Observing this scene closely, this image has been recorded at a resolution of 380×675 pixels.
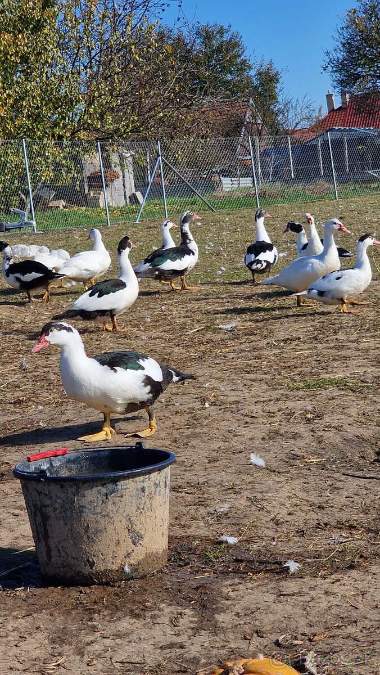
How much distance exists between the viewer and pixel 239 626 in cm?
293

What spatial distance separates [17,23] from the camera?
23.0m

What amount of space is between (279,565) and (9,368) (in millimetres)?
4848

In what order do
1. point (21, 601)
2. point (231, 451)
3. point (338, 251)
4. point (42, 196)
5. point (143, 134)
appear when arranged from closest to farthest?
point (21, 601), point (231, 451), point (338, 251), point (42, 196), point (143, 134)

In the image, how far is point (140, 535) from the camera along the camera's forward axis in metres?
3.42

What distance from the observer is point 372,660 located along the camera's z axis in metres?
2.60

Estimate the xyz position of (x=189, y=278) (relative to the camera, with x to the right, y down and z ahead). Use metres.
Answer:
(-0.01, -0.95, 12.13)

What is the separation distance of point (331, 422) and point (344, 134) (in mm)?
26017

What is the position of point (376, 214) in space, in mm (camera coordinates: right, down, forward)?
(4474, -2940, 18125)

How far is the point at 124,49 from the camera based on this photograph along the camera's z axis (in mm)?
26906

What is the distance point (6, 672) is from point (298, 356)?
470cm

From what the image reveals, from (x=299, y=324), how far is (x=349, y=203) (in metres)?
15.5

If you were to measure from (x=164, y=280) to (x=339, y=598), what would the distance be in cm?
807

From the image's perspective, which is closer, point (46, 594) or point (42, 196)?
point (46, 594)

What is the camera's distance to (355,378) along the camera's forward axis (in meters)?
6.07

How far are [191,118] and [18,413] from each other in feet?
86.3

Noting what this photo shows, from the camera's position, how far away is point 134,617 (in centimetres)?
305

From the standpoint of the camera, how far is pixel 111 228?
1998 cm

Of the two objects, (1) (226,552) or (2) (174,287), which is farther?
(2) (174,287)

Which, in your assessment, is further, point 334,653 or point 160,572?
point 160,572

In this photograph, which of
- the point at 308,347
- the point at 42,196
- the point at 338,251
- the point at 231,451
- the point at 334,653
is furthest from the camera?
the point at 42,196

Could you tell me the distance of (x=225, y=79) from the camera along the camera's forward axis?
46.8m

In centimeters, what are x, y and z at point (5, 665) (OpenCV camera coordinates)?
(-67, 119, 275)
